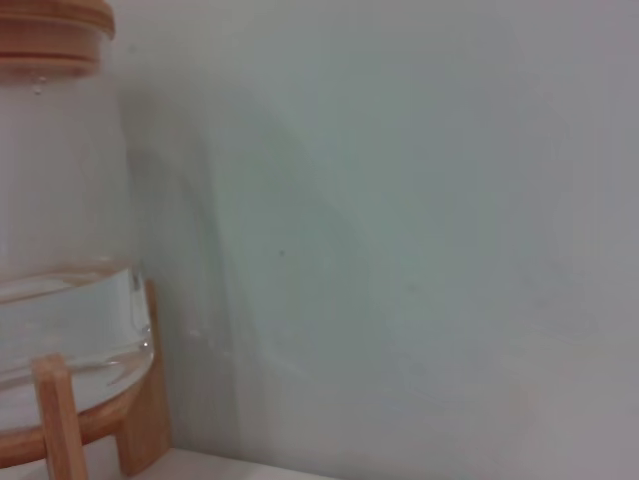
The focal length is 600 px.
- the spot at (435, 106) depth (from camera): 0.362 meters
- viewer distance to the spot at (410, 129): 0.372 meters
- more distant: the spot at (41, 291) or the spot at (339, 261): The spot at (339, 261)
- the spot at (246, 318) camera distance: 0.455 meters
